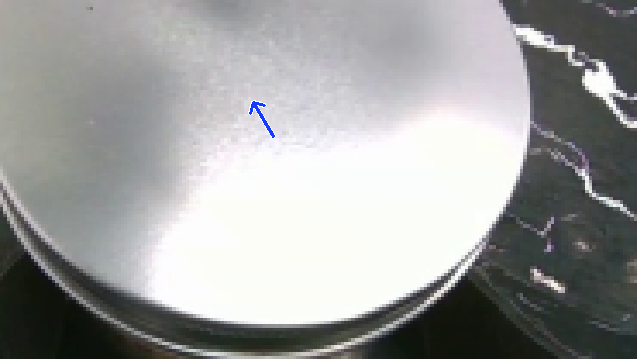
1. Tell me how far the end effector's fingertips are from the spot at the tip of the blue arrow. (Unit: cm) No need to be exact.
approx. 6 cm
